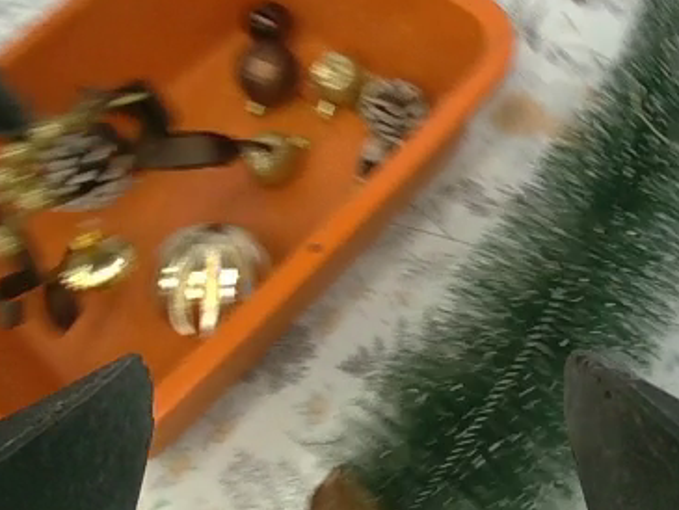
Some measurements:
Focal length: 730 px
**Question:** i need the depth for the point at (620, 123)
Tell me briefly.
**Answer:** Roughly 41.5 centimeters.

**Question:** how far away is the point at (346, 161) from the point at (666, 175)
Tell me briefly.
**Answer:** Around 21.8 centimeters, point to point.

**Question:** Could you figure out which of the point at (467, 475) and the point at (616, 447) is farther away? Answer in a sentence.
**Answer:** The point at (467, 475) is further.

